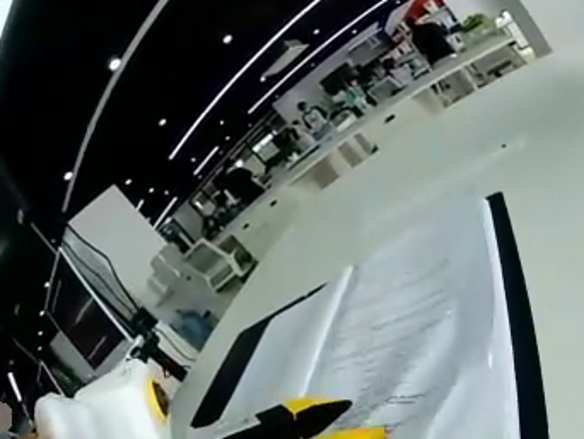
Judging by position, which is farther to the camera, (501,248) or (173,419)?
(173,419)

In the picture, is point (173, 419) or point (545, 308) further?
point (173, 419)

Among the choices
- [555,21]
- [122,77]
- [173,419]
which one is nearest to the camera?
[173,419]

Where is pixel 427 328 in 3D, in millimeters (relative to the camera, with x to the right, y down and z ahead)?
(99, 79, 242)

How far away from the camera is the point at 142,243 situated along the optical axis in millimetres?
4591

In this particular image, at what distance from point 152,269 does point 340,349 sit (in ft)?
14.83

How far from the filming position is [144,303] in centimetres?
414.4

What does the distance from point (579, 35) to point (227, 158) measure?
5.09 m

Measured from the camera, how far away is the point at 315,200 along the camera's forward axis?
3.932ft

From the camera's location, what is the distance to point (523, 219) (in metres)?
0.28

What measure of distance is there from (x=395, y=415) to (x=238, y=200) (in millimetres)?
5080

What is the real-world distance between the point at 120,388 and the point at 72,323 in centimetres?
74.7

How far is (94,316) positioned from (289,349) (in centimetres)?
48.7

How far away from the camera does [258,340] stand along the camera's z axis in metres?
0.53

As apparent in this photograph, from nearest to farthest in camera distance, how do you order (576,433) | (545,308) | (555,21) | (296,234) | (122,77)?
(576,433)
(545,308)
(296,234)
(555,21)
(122,77)

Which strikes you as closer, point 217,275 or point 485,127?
point 485,127

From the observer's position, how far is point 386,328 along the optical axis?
0.28m

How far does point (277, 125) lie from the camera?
593.0cm

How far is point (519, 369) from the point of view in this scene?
158mm

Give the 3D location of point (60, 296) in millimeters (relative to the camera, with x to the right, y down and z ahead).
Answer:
(-548, 137, 702)

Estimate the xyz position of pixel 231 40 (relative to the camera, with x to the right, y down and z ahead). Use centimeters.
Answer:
(-89.9, -239.0, 433.9)

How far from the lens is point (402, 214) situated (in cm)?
50.7

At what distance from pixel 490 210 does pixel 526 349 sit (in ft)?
0.62
